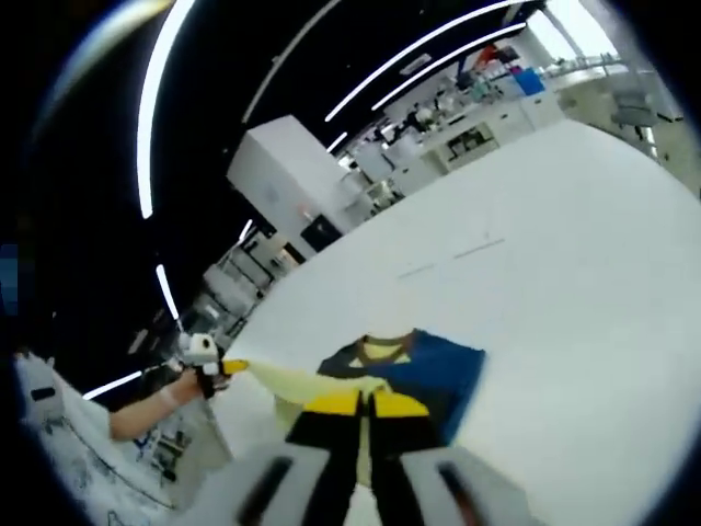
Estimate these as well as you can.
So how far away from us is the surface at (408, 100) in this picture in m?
4.72
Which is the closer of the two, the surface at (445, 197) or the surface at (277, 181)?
surface at (445, 197)
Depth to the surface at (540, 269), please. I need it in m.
0.26
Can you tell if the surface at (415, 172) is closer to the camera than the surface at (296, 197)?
yes
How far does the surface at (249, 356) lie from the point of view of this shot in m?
0.96
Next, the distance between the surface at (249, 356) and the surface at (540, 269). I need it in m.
1.12
